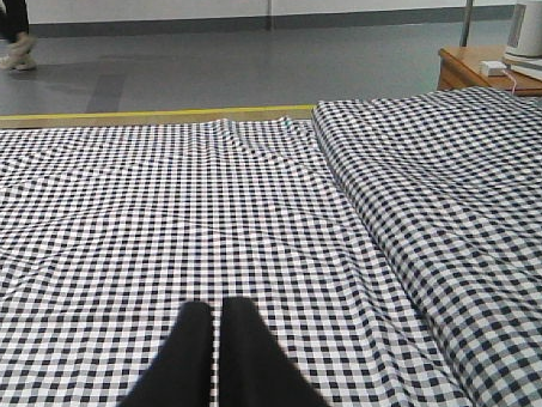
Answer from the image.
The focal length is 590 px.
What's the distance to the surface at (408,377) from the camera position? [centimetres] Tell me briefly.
The surface at (408,377) lies at roughly 71.5 centimetres from the camera.

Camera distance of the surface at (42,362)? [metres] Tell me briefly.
The distance between the lens and the surface at (42,362) is 0.714 metres.

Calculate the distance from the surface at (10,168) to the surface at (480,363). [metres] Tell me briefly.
The surface at (10,168) and the surface at (480,363) are 0.980 metres apart.

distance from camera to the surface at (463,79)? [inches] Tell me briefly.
The distance from the camera to the surface at (463,79) is 75.7 inches.

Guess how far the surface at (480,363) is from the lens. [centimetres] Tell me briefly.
The surface at (480,363) is at a depth of 67.5 centimetres.

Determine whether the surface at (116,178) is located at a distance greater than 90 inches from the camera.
no

